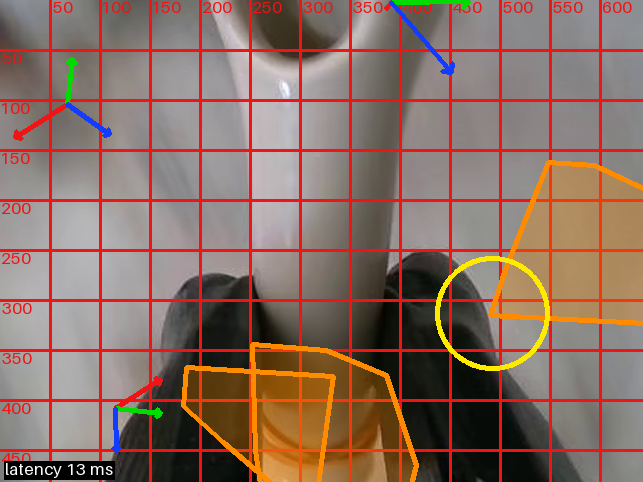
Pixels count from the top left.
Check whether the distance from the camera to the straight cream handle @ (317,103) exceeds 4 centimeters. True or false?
true

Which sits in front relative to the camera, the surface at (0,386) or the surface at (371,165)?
The surface at (371,165), by the look of it.

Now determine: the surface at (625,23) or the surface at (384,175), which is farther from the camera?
The surface at (625,23) lies farther out.

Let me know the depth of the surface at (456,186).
I'd say 87 centimeters.

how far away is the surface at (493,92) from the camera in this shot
89 centimeters from the camera.

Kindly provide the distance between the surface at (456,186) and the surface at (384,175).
I get 82 centimeters.

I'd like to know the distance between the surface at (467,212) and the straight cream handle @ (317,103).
It comes to 82 centimeters.

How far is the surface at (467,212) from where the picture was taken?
86 centimeters or so.

